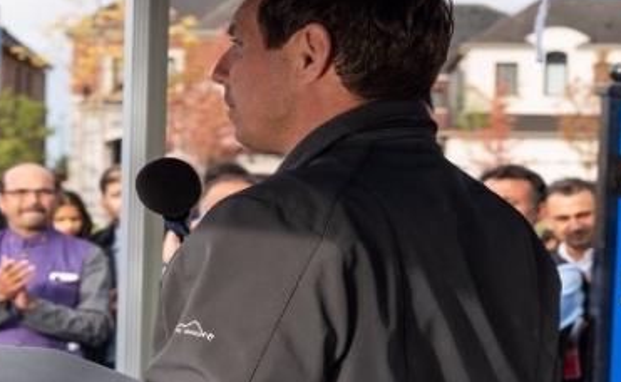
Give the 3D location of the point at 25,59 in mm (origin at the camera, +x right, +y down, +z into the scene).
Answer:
(-6420, -2963, 40968)

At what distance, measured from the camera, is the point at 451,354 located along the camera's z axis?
7.09ft

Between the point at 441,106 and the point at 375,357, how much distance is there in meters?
44.6

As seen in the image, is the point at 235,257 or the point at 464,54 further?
the point at 464,54

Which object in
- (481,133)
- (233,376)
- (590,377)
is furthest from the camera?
(481,133)

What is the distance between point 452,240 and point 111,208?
697cm

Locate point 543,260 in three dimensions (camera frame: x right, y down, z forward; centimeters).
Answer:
(31, 9, 244)

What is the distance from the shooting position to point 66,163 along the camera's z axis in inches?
1622

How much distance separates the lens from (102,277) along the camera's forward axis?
6752 millimetres

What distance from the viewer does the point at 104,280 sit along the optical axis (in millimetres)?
6744

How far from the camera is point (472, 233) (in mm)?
2293

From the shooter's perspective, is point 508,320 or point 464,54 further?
point 464,54

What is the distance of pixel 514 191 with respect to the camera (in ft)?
22.3

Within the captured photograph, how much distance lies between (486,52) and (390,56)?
4894 centimetres

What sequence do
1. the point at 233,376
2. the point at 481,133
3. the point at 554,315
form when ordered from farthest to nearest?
the point at 481,133
the point at 554,315
the point at 233,376

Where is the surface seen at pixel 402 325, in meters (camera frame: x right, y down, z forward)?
(0.11, 0.16, 2.11)

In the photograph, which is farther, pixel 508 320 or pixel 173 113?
pixel 173 113

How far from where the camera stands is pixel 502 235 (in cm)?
234

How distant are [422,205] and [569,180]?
5.28 m

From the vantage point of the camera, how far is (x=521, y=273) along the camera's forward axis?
234 centimetres

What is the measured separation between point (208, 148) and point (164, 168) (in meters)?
38.4

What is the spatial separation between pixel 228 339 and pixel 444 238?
330mm

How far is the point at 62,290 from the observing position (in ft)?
22.0
